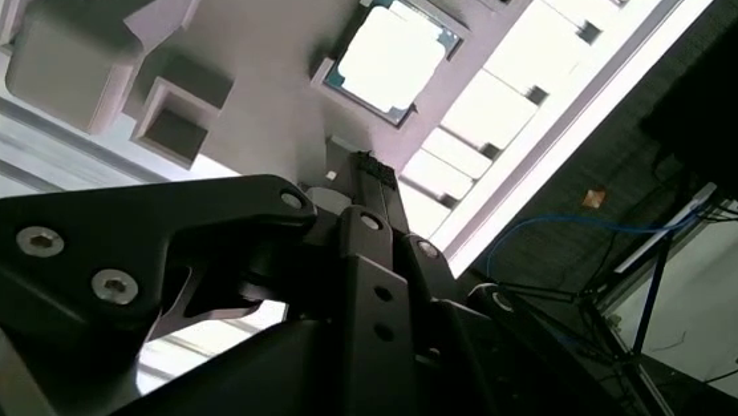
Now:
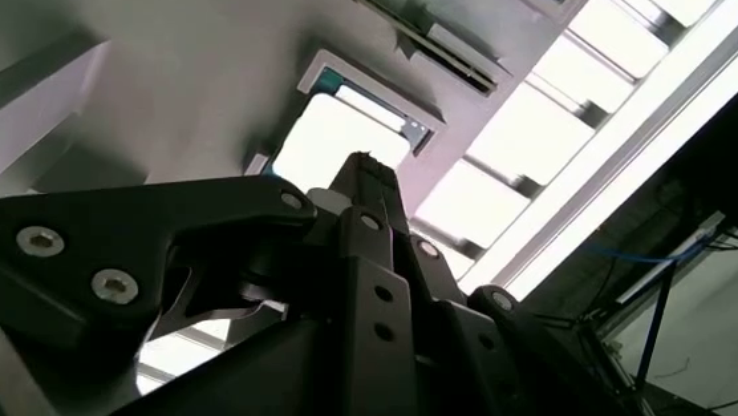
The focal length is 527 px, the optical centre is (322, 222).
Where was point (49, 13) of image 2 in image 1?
out of view
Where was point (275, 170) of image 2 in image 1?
[340, 73]
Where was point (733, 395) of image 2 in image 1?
[728, 367]
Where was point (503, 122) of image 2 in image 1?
[517, 38]
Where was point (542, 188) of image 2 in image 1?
[547, 96]
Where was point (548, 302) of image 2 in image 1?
[551, 278]
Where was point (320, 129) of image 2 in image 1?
[377, 36]
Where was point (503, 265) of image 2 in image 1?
[516, 165]
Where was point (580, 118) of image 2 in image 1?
[579, 36]
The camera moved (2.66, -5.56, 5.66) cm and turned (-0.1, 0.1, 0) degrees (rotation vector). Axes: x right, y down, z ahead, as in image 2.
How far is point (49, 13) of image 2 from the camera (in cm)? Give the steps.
In image 1: out of view, so can't triangulate
Estimated depth ≈ 18.9 cm
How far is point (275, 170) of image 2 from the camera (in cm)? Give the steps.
In image 1: (340, 73)
Lens distortion: small
With the camera's turn undone = (340, 73) rotated by (0.1, -0.1, 0) degrees = (339, 72)
Parallax in y = 72 - 170 = -98 px
Pixels from centre = 72 - 222 = -150 px
Depth = (focal length * move down - pixels from centre * move ahead) / parallax = (527 * (-5.56) - (-150) * 5.66) / (-98) = (-2930.12 - (-849)) / (-98) = -2081.12 / (-98) = 21.2 cm
